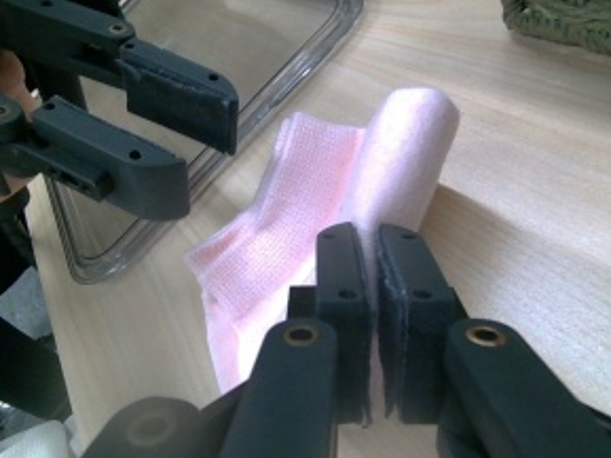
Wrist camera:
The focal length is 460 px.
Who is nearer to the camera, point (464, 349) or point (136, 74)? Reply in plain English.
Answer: Point (464, 349) is closer.
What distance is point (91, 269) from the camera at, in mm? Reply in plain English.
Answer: Close to 225 mm.
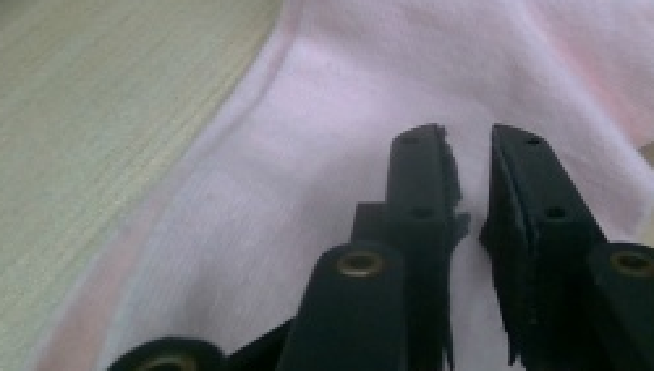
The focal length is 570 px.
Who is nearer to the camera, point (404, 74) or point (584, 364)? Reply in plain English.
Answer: Point (584, 364) is closer.
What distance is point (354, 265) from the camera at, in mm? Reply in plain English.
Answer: Close to 67 mm.
